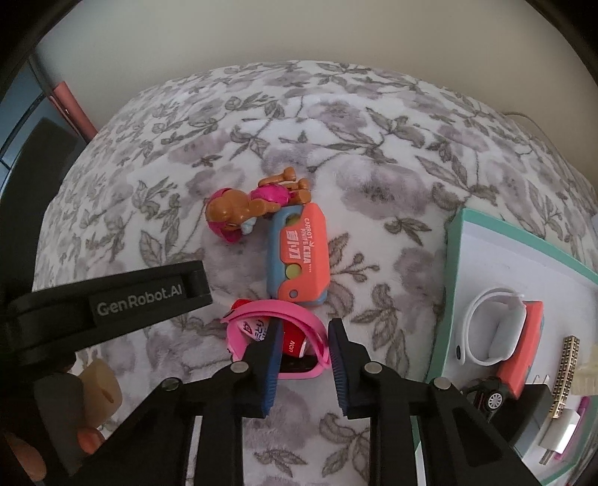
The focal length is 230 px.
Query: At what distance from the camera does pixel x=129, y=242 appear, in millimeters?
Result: 202
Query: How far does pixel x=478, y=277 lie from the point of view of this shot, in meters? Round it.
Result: 0.14
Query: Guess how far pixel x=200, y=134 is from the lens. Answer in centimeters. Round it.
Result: 25
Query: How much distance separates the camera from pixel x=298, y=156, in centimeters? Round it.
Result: 20
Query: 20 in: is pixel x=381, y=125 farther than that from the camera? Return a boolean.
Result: False
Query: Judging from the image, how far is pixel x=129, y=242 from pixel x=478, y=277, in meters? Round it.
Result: 0.34
